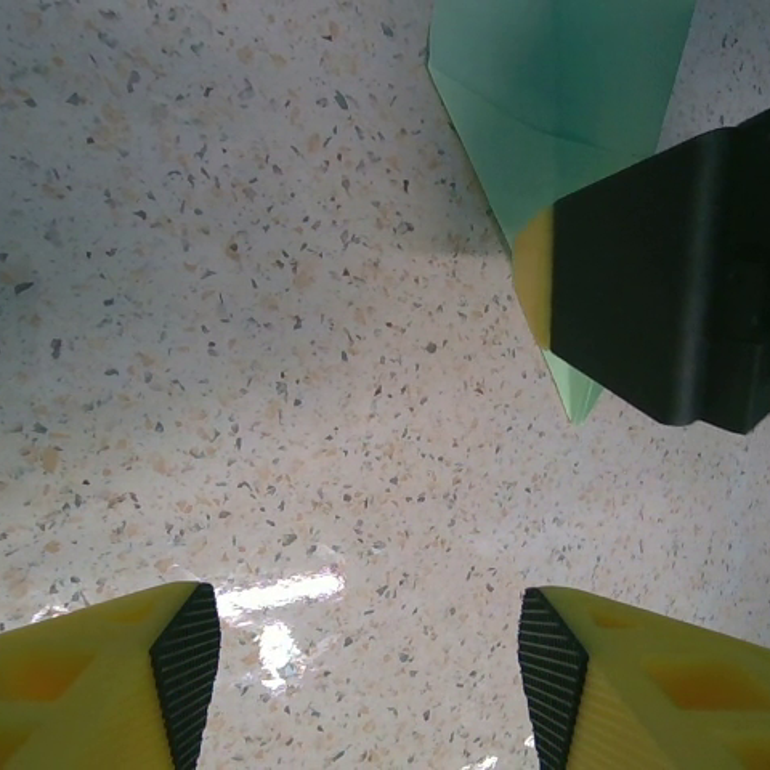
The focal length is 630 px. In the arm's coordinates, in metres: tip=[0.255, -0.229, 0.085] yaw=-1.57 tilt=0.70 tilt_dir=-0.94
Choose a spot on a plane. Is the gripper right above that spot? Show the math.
Plane: pixel (554, 98)
Spot straight below the gripper: (198, 498)
Error right in the image ≈ 0.124 m
Error up in the image ≈ 0.121 m
Image right, in the arm's axes = (cos(yaw), sin(yaw)) = (cos(-1.57), sin(-1.57)) = (0.001, -1.000)
Image up, in the arm's axes = (-sin(yaw), cos(yaw)) = (1.000, 0.001)
Move = error right × image right + error up × image up = 0.124 × (0.001, -1.000) + 0.121 × (1.000, 0.001) = (0.121, -0.124) m
Goal = tip + move = (0.255, -0.229) + (0.121, -0.124) = (0.376, -0.353) m
Length of the move = √(0.121² + (-0.124)²) = 0.173 m
Lined up (within 0.02 m)? 0.173 ≥ 0.02, so no
